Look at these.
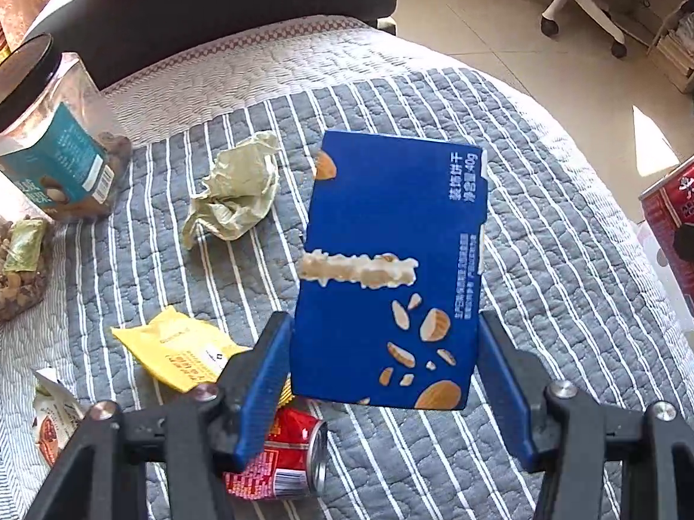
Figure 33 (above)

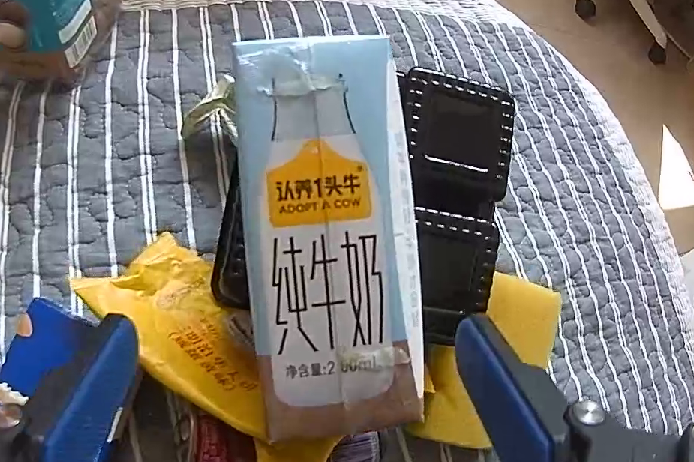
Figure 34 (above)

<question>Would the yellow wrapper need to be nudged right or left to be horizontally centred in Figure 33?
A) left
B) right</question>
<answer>B)</answer>
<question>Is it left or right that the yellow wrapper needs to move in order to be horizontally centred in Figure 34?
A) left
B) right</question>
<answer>B)</answer>
